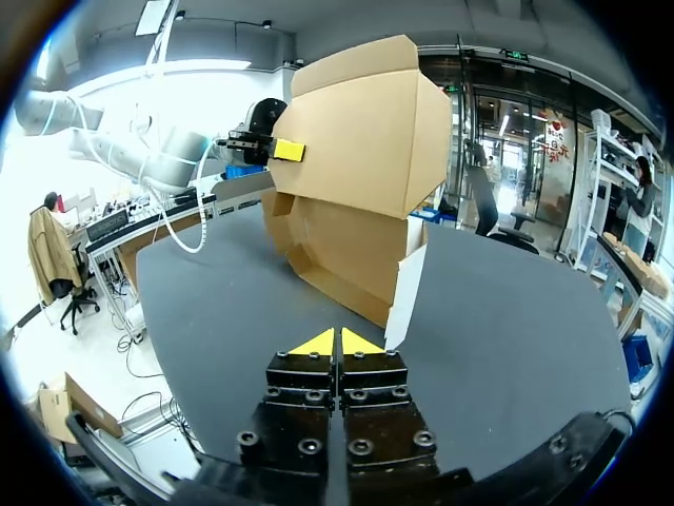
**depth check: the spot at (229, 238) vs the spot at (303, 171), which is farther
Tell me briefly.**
I'd go with the spot at (229, 238).

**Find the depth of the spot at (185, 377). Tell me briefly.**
Roughly 17.8 cm.

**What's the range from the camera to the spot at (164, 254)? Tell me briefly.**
The camera is 45.5 cm from the spot at (164, 254).

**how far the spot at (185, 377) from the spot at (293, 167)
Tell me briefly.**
29.0 cm

